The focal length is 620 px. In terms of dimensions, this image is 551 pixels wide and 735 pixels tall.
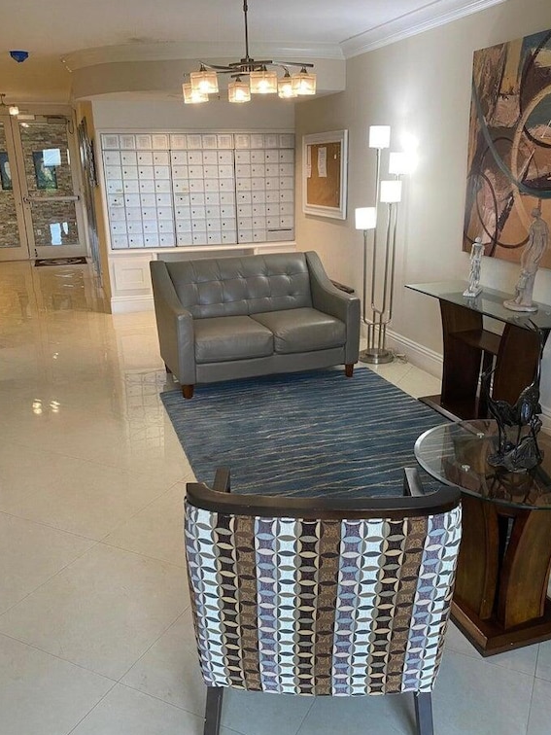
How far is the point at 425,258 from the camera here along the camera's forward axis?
4767 mm

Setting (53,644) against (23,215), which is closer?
(53,644)

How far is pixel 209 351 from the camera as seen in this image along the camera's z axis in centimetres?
427

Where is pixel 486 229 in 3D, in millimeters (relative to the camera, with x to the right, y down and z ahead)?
(1344, -875, 3940)

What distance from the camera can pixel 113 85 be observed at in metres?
5.74

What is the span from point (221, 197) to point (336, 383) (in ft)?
10.8

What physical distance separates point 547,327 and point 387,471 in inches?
43.2

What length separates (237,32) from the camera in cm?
507

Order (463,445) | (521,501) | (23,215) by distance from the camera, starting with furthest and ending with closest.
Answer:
(23,215) → (463,445) → (521,501)

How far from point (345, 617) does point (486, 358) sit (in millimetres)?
2887

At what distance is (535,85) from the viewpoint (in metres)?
3.42

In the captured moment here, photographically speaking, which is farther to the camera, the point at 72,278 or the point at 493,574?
the point at 72,278

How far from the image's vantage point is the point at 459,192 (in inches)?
167

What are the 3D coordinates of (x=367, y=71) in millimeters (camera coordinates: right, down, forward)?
(794, -2541, 5368)

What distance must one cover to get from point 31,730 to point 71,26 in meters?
4.68

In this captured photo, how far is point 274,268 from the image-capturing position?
5.08 metres

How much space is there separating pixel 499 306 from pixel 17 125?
9.72m

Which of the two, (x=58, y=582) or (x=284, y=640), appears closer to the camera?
(x=284, y=640)

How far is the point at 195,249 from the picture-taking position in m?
7.00

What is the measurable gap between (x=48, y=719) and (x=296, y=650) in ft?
2.75

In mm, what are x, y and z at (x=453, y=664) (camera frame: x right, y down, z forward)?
(579, 966, 1978)

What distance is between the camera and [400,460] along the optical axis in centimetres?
332

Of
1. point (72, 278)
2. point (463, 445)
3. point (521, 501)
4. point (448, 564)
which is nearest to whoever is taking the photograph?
point (448, 564)
